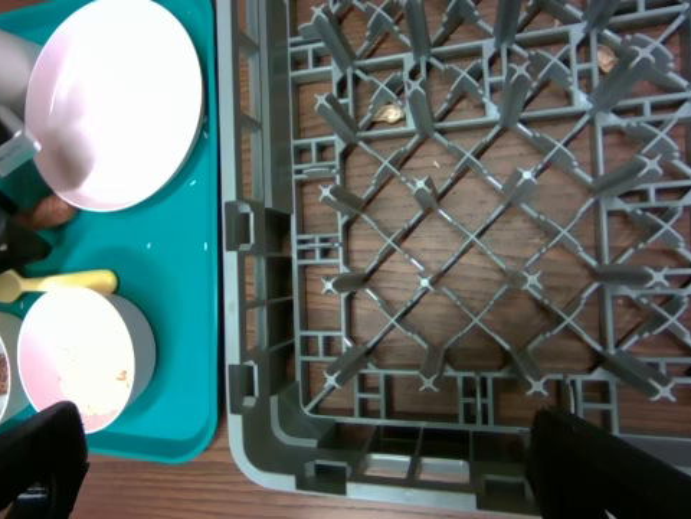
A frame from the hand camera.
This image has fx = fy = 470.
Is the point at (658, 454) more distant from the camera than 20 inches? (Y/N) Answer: N
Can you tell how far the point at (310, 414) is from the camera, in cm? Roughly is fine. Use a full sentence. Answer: Relative to the camera, the point at (310, 414) sits at a depth of 35 centimeters.
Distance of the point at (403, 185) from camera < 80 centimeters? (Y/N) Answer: Y
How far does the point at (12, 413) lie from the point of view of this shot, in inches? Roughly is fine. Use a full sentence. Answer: Relative to the camera, the point at (12, 413) sits at a depth of 15 inches.
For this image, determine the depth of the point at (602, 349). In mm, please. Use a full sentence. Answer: The distance between the lens and the point at (602, 349) is 300 millimeters.
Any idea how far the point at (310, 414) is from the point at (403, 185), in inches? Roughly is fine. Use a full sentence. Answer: The 3D distance between the point at (310, 414) and the point at (403, 185) comes to 7 inches.
